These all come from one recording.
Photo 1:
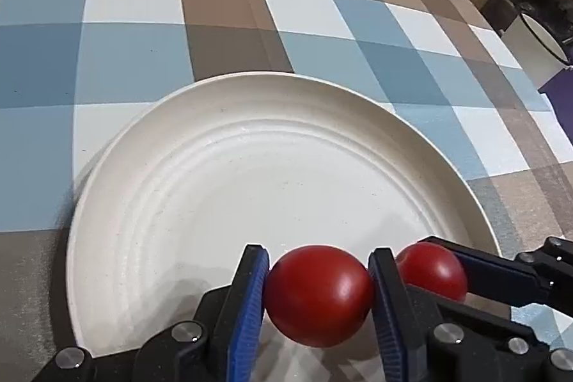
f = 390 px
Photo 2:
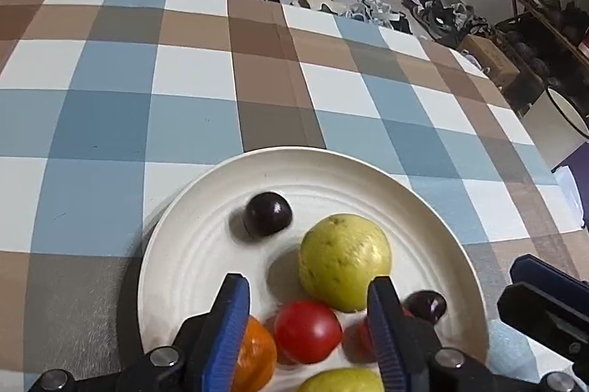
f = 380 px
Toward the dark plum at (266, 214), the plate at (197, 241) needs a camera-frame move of 4 cm to the right, 1 cm up and 1 cm forward.
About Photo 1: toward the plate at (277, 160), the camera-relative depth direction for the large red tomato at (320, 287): farther
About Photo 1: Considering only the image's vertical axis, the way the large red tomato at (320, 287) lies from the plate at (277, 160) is down.
